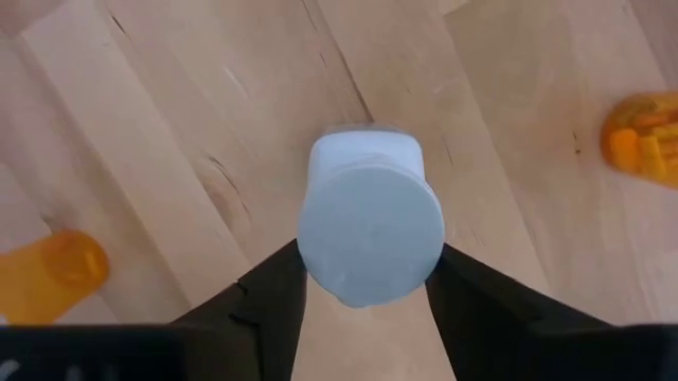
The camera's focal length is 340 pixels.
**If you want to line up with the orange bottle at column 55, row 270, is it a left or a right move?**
left

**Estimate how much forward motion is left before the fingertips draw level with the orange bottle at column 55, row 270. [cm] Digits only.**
4.4

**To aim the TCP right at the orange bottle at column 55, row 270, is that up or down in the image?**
down

